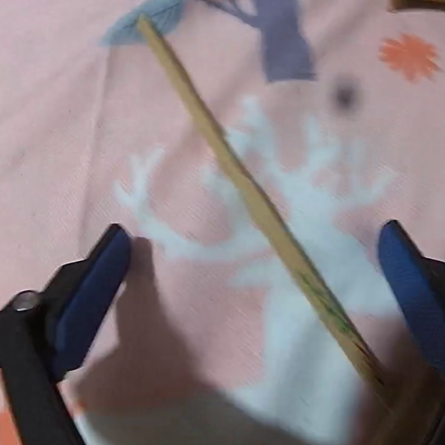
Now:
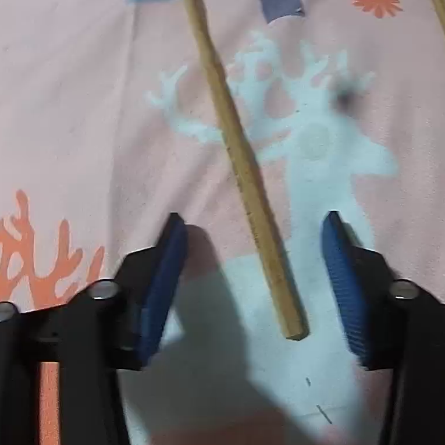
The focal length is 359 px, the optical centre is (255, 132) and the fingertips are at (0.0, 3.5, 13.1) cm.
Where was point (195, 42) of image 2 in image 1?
[181, 103]
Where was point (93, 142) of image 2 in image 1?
[55, 237]
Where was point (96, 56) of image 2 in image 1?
[64, 117]
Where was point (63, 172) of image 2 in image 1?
[23, 266]
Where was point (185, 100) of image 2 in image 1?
[157, 197]
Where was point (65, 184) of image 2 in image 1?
[25, 280]
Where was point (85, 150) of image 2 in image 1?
[46, 245]
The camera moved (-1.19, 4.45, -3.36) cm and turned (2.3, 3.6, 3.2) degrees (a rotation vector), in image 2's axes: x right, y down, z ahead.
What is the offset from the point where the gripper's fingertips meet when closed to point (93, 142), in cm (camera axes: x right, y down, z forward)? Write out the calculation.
In image 1: (55, 237)
Lens distortion: too large to triangulate
Depth ≈ 14.7 cm
Right of the camera ≈ -7.1 cm
Down from the camera ≈ 0.4 cm
From the fingertips = (right, down, depth) - fingertips = (-7.1, 0.4, 14.7) - (0.0, 3.5, 13.1) = (-7.1, -3.1, 1.6) cm
Would the fingertips close on that exact spot? no
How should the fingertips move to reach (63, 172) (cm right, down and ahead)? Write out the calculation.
In image 1: (23, 266)
Lens distortion: too large to triangulate
Depth ≈ 14.0 cm
Right of the camera ≈ -8.4 cm
Down from the camera ≈ 1.7 cm
From the fingertips = (right, down, depth) - fingertips = (-8.4, 1.7, 14.0) - (0.0, 3.5, 13.1) = (-8.4, -1.8, 0.9) cm
Would the fingertips close on that exact spot? no
